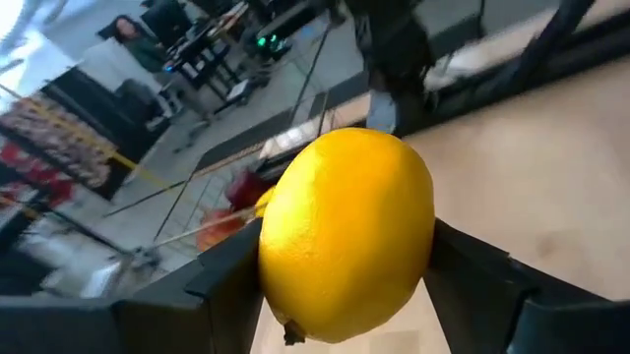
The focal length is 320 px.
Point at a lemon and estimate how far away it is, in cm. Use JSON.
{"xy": [348, 221], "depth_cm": 7.6}
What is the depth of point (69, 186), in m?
3.844
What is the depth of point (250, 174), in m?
0.547
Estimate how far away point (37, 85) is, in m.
4.285
